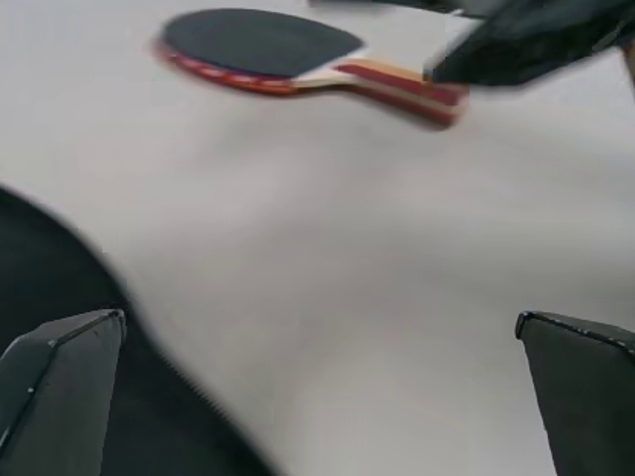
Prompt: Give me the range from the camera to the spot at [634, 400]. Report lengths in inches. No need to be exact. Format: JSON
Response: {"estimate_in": 3}

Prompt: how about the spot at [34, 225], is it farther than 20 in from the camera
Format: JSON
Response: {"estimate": false}

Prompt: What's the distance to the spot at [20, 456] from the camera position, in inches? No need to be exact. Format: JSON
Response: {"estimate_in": 2}

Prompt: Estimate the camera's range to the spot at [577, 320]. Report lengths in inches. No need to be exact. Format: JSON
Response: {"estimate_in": 4}

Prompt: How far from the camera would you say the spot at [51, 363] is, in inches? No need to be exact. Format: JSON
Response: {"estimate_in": 3}

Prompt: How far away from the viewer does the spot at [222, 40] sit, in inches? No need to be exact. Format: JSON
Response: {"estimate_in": 19}

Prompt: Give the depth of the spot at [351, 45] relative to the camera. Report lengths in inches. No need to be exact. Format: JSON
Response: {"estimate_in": 20}

